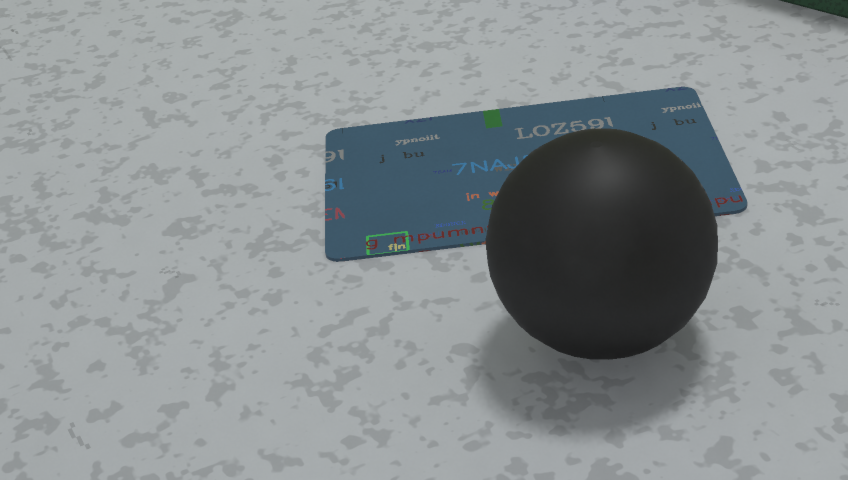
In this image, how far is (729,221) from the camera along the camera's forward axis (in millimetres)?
281

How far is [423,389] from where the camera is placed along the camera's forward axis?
0.814ft

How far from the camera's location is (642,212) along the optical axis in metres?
0.23

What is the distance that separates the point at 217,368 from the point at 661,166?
0.293ft

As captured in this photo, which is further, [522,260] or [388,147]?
[388,147]

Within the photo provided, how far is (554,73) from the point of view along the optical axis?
0.34 metres

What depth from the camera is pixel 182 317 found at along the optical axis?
0.899 ft

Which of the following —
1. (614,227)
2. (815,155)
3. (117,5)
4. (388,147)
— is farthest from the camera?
(117,5)

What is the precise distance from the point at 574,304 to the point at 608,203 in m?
0.02

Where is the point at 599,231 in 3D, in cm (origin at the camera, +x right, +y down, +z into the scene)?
(2.8, -0.1, 22.5)

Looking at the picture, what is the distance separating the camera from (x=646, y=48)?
34.7cm

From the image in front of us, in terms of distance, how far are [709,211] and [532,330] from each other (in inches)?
1.40

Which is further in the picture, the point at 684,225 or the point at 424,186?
the point at 424,186

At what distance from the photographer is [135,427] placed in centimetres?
24.8

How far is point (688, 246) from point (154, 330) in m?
0.10

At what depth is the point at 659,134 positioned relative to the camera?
1.019 feet

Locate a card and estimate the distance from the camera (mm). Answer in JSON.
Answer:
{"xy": [473, 155], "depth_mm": 312}

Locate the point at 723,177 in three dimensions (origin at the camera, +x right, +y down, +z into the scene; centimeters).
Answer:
(6.2, -1.3, 29.3)
